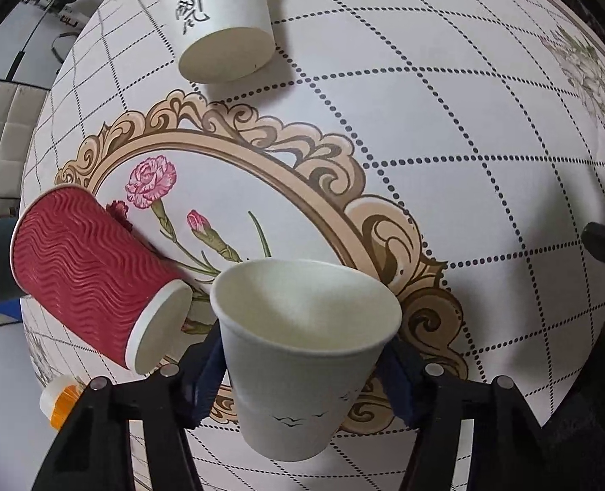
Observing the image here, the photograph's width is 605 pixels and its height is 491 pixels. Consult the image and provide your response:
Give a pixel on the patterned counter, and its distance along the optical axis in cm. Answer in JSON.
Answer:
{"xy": [446, 103], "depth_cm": 11.5}

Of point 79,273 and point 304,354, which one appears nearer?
point 304,354

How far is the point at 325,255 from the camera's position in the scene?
0.136 m

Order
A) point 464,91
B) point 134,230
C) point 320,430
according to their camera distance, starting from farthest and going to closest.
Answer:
point 134,230 > point 464,91 > point 320,430

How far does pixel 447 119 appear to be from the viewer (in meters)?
0.116

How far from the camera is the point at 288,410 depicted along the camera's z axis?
76 millimetres

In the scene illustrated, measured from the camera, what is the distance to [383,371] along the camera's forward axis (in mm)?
91

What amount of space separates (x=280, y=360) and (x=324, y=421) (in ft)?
0.138

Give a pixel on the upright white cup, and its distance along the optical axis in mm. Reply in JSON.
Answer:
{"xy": [302, 356], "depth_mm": 65}

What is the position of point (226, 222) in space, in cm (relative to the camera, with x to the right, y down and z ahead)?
(-4.4, -1.4, 14.4)

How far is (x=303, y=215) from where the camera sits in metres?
0.136

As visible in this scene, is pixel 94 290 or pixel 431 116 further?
pixel 431 116

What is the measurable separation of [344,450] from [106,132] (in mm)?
318

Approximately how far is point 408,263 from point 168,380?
0.121 meters

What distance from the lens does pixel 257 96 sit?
13.4 centimetres

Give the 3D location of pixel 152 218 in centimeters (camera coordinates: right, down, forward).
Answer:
(-10.1, -1.9, 15.3)

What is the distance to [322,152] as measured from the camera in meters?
0.131

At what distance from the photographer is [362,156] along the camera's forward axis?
12.8 centimetres

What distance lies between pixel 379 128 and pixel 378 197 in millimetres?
38
